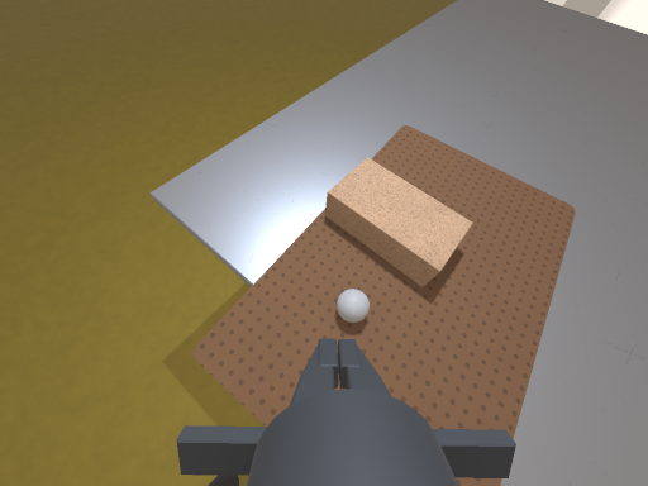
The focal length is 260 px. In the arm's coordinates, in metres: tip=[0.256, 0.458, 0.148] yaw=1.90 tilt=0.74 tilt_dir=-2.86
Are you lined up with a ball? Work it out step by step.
Ball: pixel (353, 305)
Going straight down, the gripper lands at: (318, 371)
Error right in the picture ~ 0.040 m
Error up in the picture ~ 0.071 m
Picture right, in the arm's axes = (cos(yaw), sin(yaw)) = (cos(1.90), sin(1.90)) = (-0.323, 0.946)
Picture up, in the arm's axes = (-sin(yaw), cos(yaw)) = (-0.946, -0.323)
Move = error right * picture right + error up * picture up = 0.040 * (-0.323, 0.946) + 0.071 * (-0.946, -0.323) = (-0.080, 0.015) m
Target = tip + move = (0.256, 0.458) + (-0.080, 0.015) = (0.176, 0.473) m
Distance to move = sqrt((-0.080)**2 + 0.015**2) = 0.081 m
Lined up (within 0.02 m)? 0.081 >= 0.02, so no
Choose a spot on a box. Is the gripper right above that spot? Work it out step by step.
Box: pixel (396, 220)
Going straight down, the gripper lands at: (318, 371)
Error right in the picture ~ 0.102 m
Error up in the picture ~ 0.188 m
Picture right, in the arm's axes = (cos(yaw), sin(yaw)) = (cos(1.90), sin(1.90)) = (-0.323, 0.946)
Picture up, in the arm's axes = (-sin(yaw), cos(yaw)) = (-0.946, -0.323)
Move = error right * picture right + error up * picture up = 0.102 * (-0.323, 0.946) + 0.188 * (-0.946, -0.323) = (-0.211, 0.036) m
Target = tip + move = (0.256, 0.458) + (-0.211, 0.036) = (0.045, 0.494) m
Distance to move = sqrt((-0.211)**2 + 0.036**2) = 0.214 m
Lined up (within 0.02 m)? 0.214 >= 0.02, so no
